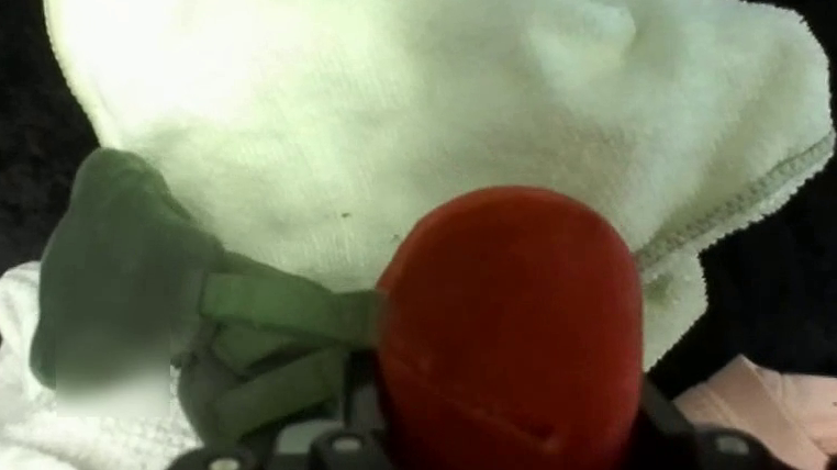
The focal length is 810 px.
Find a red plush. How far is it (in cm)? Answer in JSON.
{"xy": [512, 324], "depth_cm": 14.7}
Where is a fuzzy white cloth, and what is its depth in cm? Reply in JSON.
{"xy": [346, 71], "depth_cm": 22.4}
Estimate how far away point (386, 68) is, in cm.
22.0
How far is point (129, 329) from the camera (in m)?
0.202
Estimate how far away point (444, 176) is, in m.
0.222
